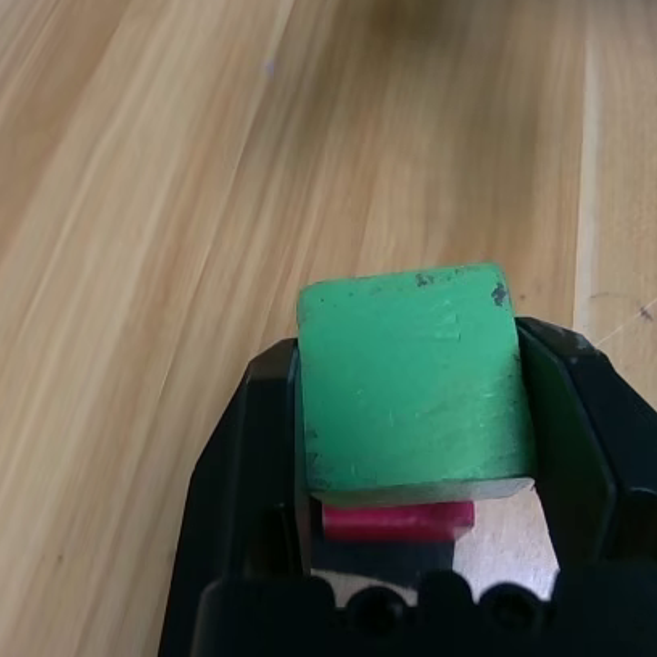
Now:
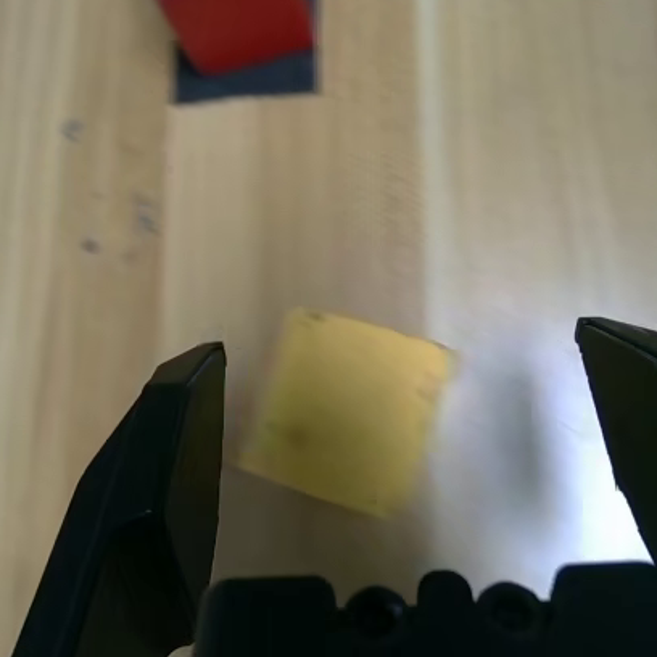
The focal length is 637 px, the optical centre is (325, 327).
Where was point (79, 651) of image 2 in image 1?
on the gripper
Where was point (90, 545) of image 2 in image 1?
on the gripper
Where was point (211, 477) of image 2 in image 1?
on the gripper
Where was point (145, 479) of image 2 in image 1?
on the gripper
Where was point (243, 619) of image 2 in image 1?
on the gripper
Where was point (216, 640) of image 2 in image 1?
on the gripper
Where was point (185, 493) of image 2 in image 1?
on the gripper
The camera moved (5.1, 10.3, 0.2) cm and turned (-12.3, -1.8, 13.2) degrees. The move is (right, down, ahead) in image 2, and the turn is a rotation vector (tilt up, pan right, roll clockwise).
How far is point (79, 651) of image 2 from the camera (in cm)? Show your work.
Same point in image 1: it moves with the camera, so can't triangulate
Depth by eye ≈ 6.2 cm
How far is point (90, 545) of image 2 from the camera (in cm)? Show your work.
Same point in image 1: it moves with the camera, so can't triangulate
Depth by eye ≈ 7.1 cm
